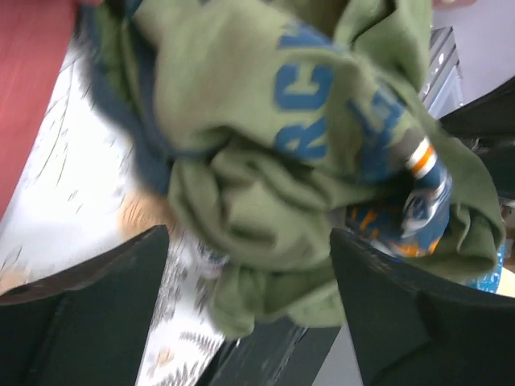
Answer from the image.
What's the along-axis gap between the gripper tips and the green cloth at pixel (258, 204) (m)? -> ~0.012 meters
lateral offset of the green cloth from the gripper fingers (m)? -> right by 0.005 meters
